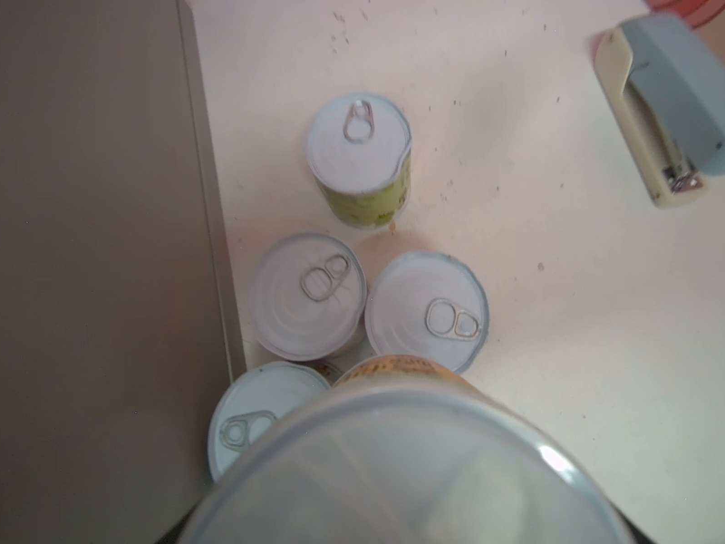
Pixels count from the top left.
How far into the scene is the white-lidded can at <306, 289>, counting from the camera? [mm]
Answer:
188mm
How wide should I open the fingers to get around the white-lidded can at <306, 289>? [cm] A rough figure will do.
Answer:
7cm
